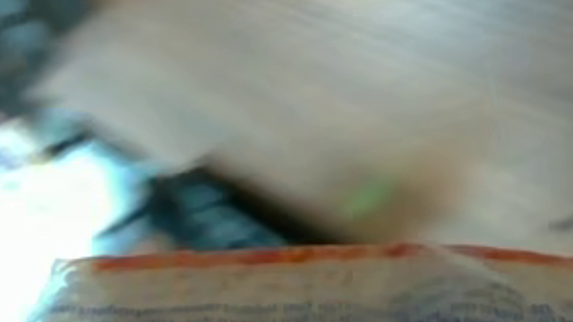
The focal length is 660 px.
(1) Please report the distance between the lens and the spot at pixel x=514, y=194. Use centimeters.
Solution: 26.1cm
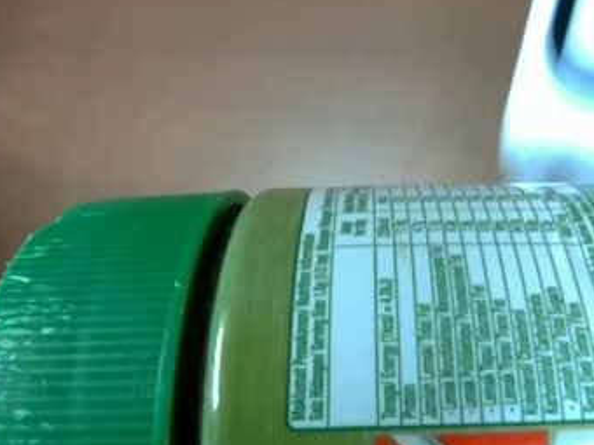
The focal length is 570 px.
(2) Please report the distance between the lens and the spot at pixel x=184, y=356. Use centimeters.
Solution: 7.1cm
